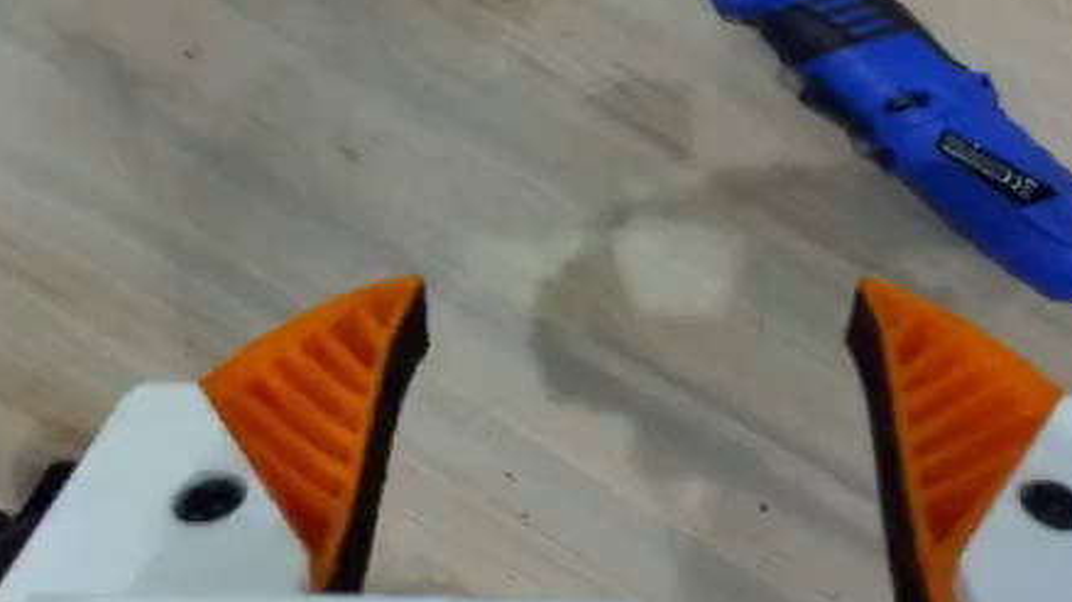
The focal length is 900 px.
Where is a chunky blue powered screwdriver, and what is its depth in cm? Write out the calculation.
Pixel: (931, 123)
Edges: (903, 182), (990, 80)
Size in pixels = √((990 - 903)² + (182 - 80)²) = 134 px
Physical size ≈ 5.3 cm
Depth = focal length · physical size / size in pixels = 900 · 5.3 / 134 = 35.6 cm
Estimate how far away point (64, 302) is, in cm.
42.5
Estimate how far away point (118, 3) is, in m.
0.41
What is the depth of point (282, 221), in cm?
41.6
